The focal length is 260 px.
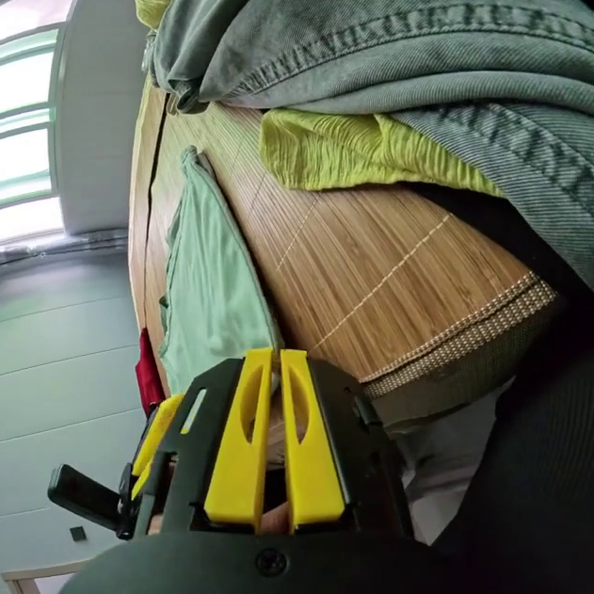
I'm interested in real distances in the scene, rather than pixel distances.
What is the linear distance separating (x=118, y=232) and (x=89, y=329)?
3.561 feet

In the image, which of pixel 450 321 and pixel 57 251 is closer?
pixel 450 321

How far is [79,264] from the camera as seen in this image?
2380 millimetres

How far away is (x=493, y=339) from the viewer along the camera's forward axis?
0.090m

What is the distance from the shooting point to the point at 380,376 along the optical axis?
0.448ft

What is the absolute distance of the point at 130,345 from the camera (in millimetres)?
2160

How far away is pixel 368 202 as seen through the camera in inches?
5.50

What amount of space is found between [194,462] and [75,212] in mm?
3017

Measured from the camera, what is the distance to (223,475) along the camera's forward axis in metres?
0.057

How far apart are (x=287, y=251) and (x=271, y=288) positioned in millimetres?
39

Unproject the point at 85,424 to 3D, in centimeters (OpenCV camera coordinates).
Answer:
(-175.0, 92.4, 153.9)

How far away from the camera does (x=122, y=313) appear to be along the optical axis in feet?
7.603

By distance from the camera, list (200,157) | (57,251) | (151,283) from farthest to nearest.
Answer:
(57,251)
(151,283)
(200,157)

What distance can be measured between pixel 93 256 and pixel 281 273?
3.279m

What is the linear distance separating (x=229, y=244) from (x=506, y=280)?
0.781 feet

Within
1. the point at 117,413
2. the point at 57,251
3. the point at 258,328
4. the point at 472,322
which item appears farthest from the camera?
the point at 57,251

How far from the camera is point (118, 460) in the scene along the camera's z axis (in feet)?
4.887

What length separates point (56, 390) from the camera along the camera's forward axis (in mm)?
1571

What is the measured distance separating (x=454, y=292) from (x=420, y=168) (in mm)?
52

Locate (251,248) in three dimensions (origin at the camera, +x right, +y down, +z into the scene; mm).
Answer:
(-44, -48, 259)

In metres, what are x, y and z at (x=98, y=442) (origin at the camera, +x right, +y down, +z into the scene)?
(-1.612, 1.065, 1.501)

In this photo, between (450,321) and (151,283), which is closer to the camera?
(450,321)

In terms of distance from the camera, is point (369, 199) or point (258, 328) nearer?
point (369, 199)
